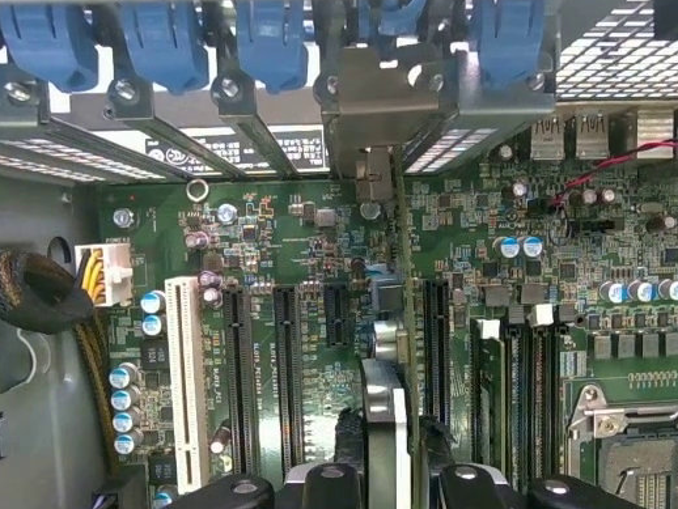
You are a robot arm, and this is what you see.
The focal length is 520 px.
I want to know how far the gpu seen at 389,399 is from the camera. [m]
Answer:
It's about 0.130 m away.
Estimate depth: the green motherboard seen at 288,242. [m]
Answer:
Somewhere near 0.214 m.
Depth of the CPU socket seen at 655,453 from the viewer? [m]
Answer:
Around 0.214 m.
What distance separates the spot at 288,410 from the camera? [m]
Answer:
Close to 0.215 m.
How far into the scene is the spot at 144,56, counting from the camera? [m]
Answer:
Roughly 0.091 m from the viewpoint.
